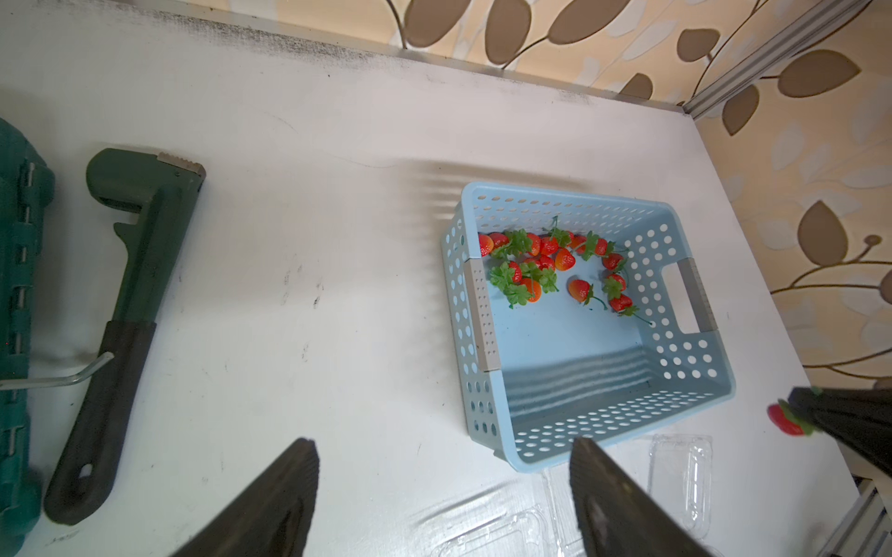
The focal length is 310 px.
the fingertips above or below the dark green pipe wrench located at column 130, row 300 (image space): below
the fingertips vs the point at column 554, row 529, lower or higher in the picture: higher
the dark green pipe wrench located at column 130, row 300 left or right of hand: left
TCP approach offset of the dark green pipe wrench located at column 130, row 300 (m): 0.117
